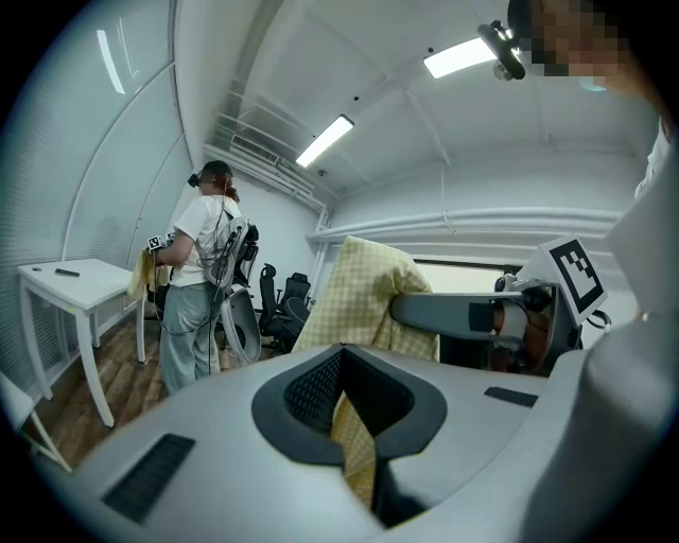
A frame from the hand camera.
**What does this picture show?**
A wide fisheye view from a gripper holding a yellow checkered cloth in a white room, with a person wearing a backpack-like device standing by a white table.

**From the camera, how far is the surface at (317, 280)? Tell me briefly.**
About 4.10 meters from the camera.

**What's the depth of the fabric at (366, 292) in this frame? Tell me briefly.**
Around 0.13 meters.

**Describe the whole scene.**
A gripper holds up a yellow and white checkered cloth in the foreground, with part of a person wearing head-mounted gear visible at the right edge. Further back, another person in a white shirt and light trousers stands beside a white table, wearing a device with cables on their back. The room has white walls and ceiling, long ceiling lights, exposed pipes, a wood-look floor and some black office chairs.

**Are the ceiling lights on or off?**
The ceiling lights are on.

